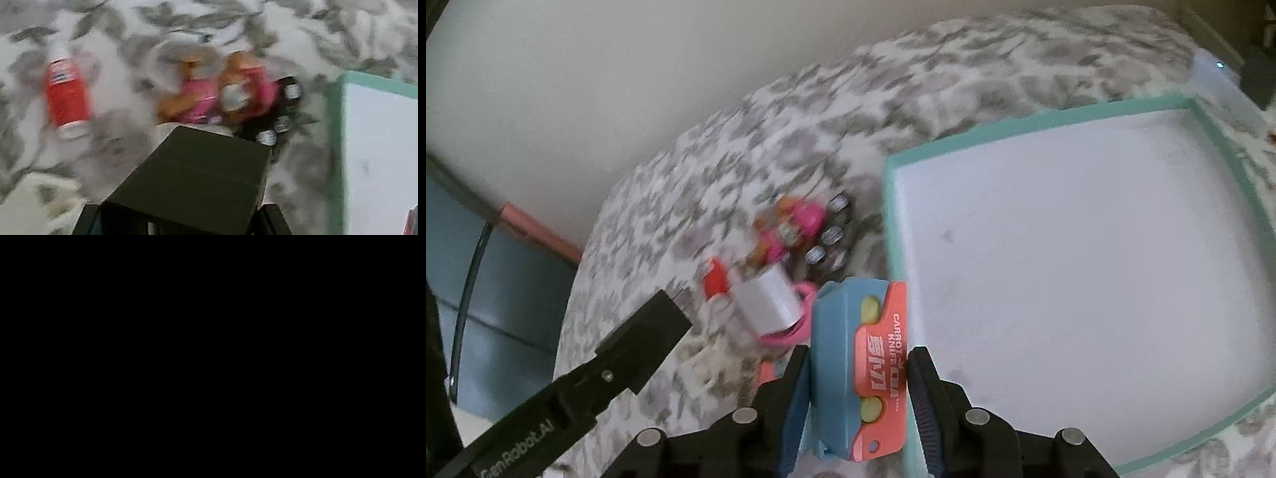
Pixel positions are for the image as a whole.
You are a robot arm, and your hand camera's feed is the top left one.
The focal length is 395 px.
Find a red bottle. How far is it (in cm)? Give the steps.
Location: (64, 97)
Endpoints: (44, 89), (85, 81)
Size in the image = sqrt((85 - 44)^2 + (89 - 81)^2) = 42 px
Real size: about 2.8 cm
Distance from the camera = focal length * real size / size in the image = 395 * 2.8 / 42 = 26.3 cm
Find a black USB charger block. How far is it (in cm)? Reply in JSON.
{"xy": [189, 209], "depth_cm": 10.9}
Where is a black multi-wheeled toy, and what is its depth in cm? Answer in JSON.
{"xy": [276, 117], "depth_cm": 24.5}
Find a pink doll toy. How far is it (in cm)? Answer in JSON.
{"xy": [211, 91], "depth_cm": 24.5}
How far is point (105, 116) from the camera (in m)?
0.265
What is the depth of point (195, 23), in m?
0.310
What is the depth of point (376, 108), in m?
0.290
